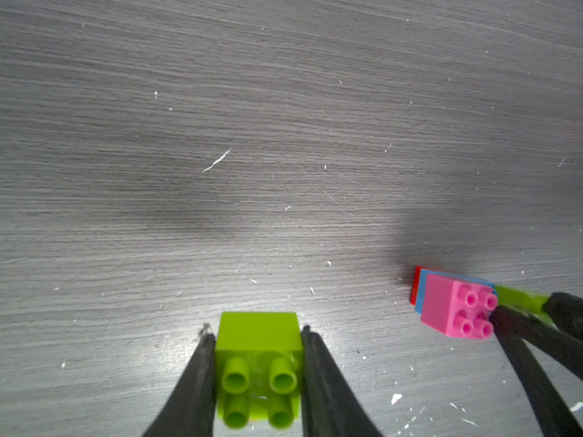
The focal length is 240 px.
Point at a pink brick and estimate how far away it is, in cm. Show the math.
Position in the image: (459, 304)
Opposite edges: (453, 337), (464, 281)
Size in pixels = √((464 - 453)² + (337 - 281)²) = 57 px
Physical size ≈ 3.2 cm
Depth = focal length × physical size / size in pixels = 240 × 3.2 / 57 = 13.5 cm
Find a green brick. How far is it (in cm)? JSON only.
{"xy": [260, 343], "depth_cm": 8.1}
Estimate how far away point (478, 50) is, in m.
0.218
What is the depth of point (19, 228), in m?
0.148
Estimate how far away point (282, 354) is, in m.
0.079
